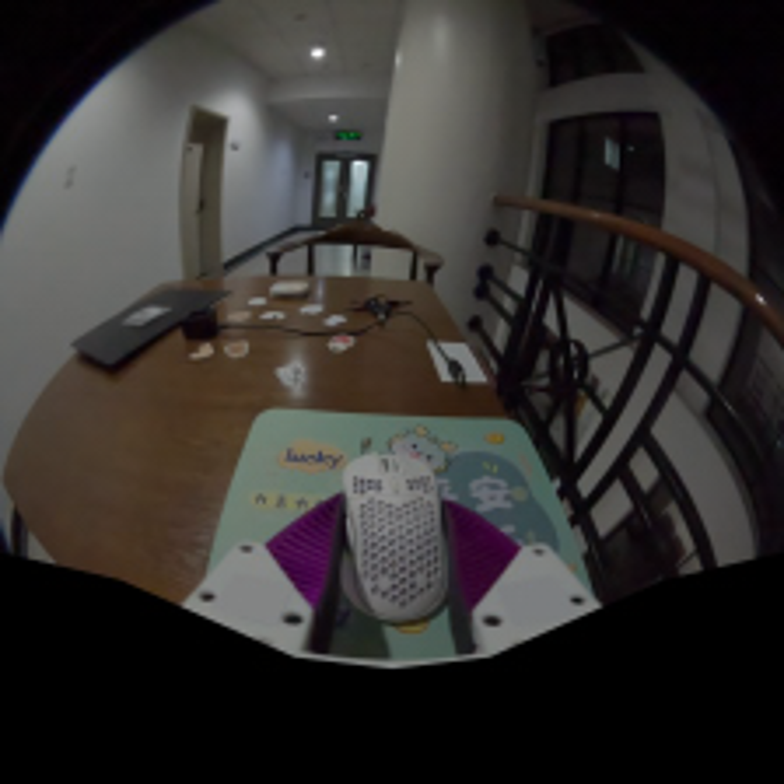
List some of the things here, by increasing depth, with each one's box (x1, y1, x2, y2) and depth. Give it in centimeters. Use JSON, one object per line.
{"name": "green mouse pad", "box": [210, 410, 592, 658], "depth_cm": 23.1}
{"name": "small sticker", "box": [276, 441, 346, 472], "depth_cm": 23.6}
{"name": "small sticker", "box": [189, 343, 214, 360], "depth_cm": 35.4}
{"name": "black cable", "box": [392, 312, 466, 388], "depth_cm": 36.3}
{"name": "small sticker", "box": [224, 340, 248, 357], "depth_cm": 36.8}
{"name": "small sticker", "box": [329, 336, 357, 354], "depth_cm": 39.9}
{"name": "white paper sheet", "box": [427, 340, 486, 385], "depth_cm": 41.9}
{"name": "wooden chair", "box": [266, 217, 444, 284], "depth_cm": 121.6}

